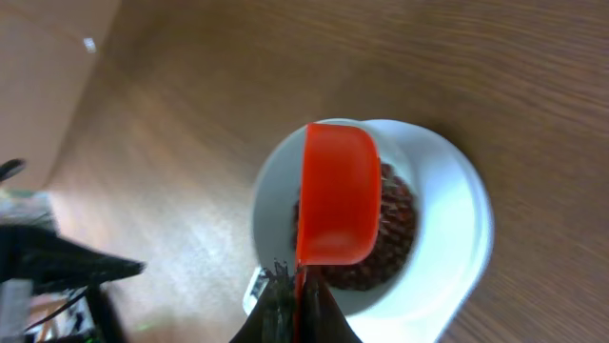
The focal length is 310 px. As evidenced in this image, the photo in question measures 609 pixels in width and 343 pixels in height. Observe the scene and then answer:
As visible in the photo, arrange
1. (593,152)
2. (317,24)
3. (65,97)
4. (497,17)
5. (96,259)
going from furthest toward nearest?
(65,97) > (317,24) > (497,17) > (96,259) > (593,152)

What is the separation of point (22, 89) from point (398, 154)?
87.6cm

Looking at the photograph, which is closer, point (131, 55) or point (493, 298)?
point (493, 298)

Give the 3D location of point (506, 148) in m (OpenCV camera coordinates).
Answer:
(0.141, -0.016, 0.211)

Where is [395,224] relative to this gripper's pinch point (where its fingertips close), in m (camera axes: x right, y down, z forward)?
(0.061, 0.000, 0.105)

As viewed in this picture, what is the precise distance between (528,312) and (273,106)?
0.941 feet

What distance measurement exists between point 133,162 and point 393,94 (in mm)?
455

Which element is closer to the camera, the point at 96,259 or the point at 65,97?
the point at 96,259

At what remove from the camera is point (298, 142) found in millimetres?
215

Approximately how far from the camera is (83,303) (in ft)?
1.573

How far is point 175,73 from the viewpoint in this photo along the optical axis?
0.502m

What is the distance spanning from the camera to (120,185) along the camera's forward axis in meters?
0.542

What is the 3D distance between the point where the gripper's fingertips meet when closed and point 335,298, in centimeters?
11.4

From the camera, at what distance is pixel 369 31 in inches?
11.63

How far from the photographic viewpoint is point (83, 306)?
478 mm

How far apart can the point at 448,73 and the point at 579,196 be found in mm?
121

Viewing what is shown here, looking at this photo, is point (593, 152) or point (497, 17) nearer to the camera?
point (593, 152)

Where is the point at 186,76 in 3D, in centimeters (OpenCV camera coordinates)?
(-18.1, -14.7, 48.1)

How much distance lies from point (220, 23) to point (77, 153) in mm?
496

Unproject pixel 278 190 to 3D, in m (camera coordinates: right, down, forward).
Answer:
(-0.018, 0.014, 0.231)

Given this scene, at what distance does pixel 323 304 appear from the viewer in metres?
0.069

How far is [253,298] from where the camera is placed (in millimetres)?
293

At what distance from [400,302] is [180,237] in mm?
309

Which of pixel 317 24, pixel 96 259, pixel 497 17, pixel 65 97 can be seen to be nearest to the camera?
pixel 96 259

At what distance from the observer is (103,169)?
1.968 ft

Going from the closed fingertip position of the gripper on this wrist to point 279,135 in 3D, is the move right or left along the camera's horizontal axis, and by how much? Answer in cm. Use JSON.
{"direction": "left", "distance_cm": 2.5}

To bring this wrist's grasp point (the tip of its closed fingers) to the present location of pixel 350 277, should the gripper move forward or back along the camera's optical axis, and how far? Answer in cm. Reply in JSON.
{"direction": "forward", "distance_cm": 11.1}
